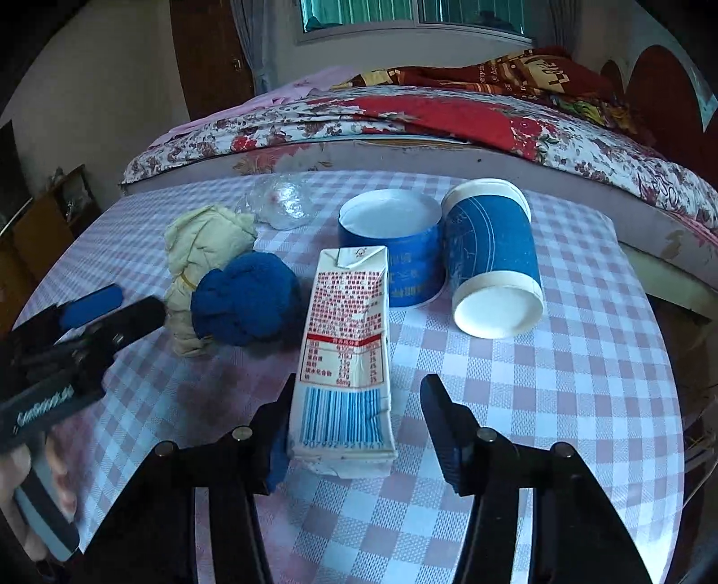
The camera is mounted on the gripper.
Now determine: the spot at pixel (441, 475) or the spot at pixel (524, 157), which is farther from the camera?
the spot at pixel (524, 157)
When you look at this picture and think about how far things are from the camera, which would you say is nearer, the spot at pixel (419, 321) or the spot at pixel (139, 274)?
the spot at pixel (419, 321)
Checking: how far is the spot at pixel (365, 431) from my camera right now? Measure in inches.
3.2 inches
How far apart are the spot at pixel (249, 348) and the spot at pixel (419, 321) in real space, point to point? Measure in inches.
4.4 inches
Which is further into the scene, the spot at pixel (249, 348) or the spot at pixel (438, 371)?
the spot at pixel (249, 348)
How far does the spot at pixel (139, 274) sit from the spot at pixel (365, 431)? Measure in inches.
13.3 inches
